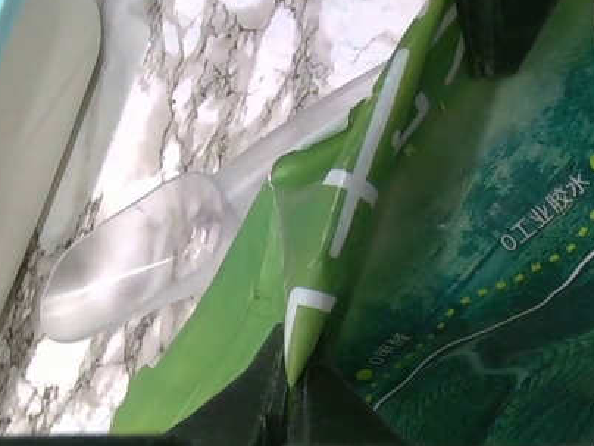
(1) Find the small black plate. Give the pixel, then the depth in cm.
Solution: This photo doesn't show any small black plate.
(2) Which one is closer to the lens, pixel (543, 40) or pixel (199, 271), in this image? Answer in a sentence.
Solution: From the camera's viewpoint, the closer of pixel (543, 40) and pixel (199, 271) is pixel (543, 40).
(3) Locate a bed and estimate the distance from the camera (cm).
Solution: I can't see the bed here.
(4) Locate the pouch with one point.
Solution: (496, 292)
